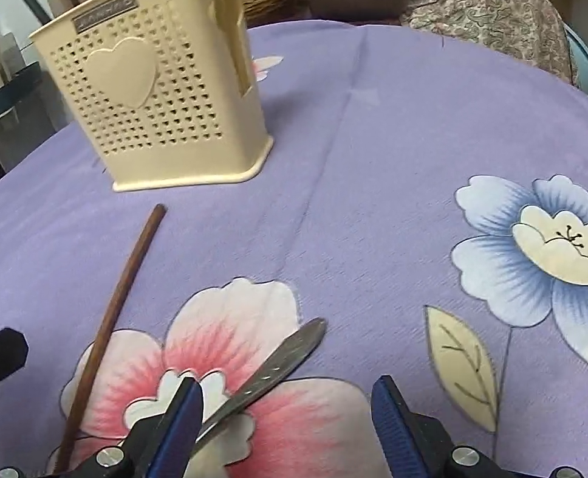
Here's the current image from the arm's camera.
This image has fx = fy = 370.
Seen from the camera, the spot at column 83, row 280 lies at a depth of 21.3 cm.
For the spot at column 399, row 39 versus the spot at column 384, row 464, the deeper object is the spot at column 399, row 39.
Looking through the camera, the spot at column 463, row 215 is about 19.5 cm away.
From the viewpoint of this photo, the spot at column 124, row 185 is 28.3 cm away.
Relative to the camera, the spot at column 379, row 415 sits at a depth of 10.4 cm.
